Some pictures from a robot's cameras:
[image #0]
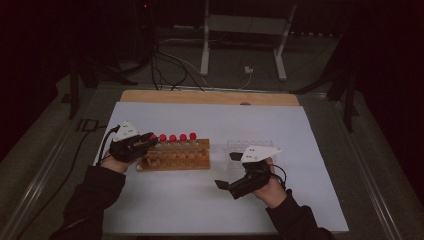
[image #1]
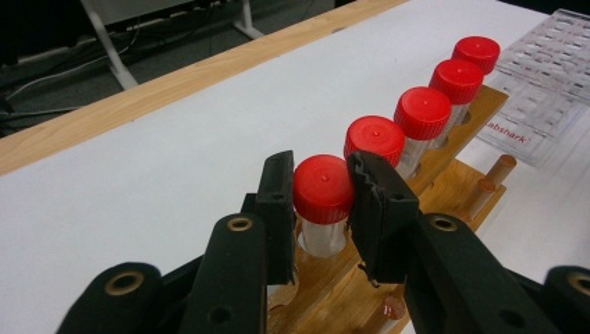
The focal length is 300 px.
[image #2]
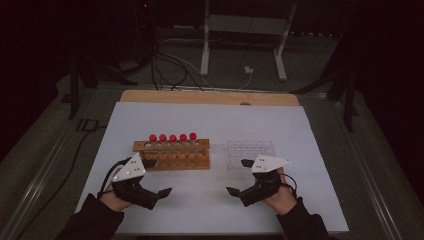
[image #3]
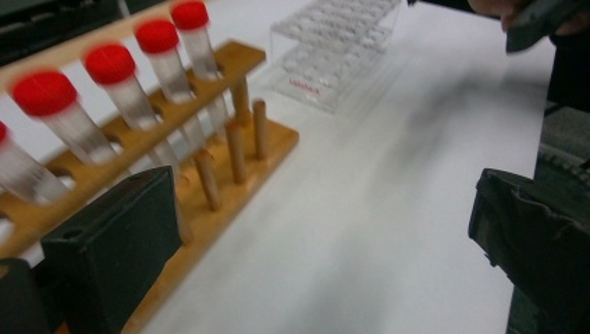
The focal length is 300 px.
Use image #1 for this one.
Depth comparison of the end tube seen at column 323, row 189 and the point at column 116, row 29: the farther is the point at column 116, row 29.
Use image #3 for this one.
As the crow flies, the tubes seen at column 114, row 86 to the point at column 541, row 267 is 17 centimeters.
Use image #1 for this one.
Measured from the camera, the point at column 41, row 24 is 158 centimeters away.
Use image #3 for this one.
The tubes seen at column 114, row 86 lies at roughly 14 centimeters from the camera.
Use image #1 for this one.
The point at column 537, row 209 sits 24 centimeters from the camera.
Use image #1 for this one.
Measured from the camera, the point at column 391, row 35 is 44 centimeters away.
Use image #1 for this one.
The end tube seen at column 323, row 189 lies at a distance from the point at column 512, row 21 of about 55 centimeters.
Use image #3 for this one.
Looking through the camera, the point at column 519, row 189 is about 7 centimeters away.
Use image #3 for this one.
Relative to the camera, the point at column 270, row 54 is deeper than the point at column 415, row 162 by 12 centimeters.
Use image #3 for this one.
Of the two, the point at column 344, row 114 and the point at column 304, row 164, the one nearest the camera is the point at column 304, row 164.
